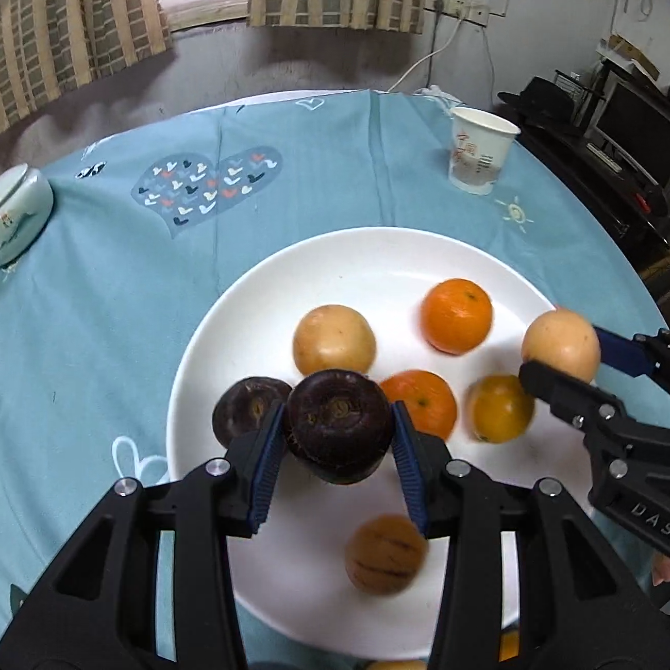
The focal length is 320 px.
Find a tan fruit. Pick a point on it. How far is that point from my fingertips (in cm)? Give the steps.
Where the fingertips would meet: at (336, 410), depth ~ 13.1 cm
Tan fruit: at (333, 339), depth ~ 16.1 cm
Ahead = object depth - fingertip depth = 16.1 - 13.1 = 3.0 cm
Right of the fingertips ~ -0.1 cm
Down from the fingertips ~ -2.8 cm
Straight-line distance = sqrt(ahead**2 + right**2 + down**2) = sqrt(3.0**2 + (-0.1)**2 + (-2.8)**2) = 4.1 cm
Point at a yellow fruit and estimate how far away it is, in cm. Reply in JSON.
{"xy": [501, 409], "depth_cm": 14.4}
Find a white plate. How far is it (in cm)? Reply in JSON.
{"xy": [363, 268], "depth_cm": 21.0}
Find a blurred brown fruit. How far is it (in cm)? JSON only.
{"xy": [385, 554], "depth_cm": 10.2}
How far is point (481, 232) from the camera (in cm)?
26.2
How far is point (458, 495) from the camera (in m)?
0.069
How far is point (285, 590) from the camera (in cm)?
11.0
